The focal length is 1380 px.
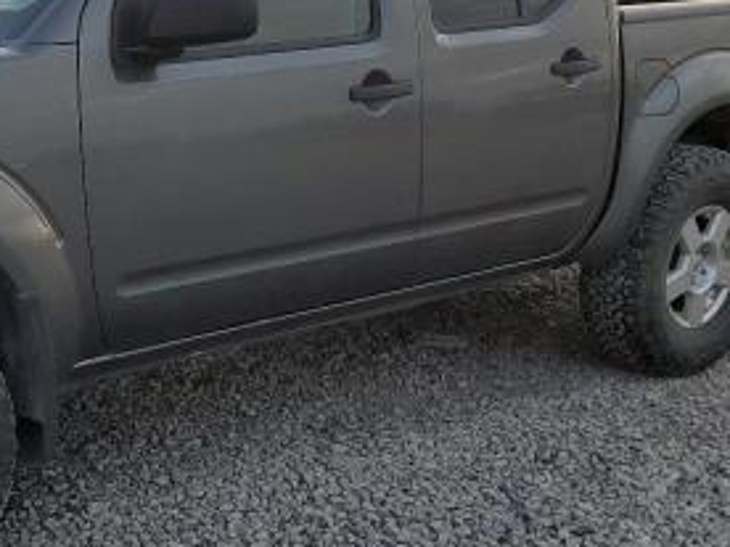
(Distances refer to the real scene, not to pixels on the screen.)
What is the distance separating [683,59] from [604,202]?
601 millimetres

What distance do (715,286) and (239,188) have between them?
230 cm

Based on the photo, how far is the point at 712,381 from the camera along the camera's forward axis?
5.25m

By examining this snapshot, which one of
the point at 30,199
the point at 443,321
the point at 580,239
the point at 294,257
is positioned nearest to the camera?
the point at 30,199

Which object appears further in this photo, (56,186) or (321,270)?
(321,270)

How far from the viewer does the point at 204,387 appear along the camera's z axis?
15.9 ft

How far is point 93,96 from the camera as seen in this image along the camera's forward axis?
10.9ft

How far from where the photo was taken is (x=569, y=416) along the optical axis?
4.82m

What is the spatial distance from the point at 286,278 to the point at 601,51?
56.6 inches

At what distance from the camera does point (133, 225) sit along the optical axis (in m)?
3.45

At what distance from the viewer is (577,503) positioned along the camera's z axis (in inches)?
163

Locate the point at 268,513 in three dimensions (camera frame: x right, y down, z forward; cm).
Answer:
(-28, 68, 393)

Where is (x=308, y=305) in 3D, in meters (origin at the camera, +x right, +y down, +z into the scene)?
(-0.16, 0.09, 3.97)

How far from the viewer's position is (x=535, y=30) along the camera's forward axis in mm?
4419

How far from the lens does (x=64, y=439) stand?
4.35m

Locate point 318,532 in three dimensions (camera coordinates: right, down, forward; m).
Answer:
(-0.13, 0.71, 3.84)

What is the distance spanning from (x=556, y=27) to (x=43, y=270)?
1.99 metres

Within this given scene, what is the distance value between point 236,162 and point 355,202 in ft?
1.54

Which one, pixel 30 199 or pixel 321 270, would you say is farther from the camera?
pixel 321 270

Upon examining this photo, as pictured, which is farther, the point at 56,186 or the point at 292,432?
the point at 292,432

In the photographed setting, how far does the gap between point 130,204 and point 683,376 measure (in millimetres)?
2550

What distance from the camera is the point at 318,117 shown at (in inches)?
150

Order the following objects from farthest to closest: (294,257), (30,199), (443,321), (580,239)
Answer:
(443,321), (580,239), (294,257), (30,199)
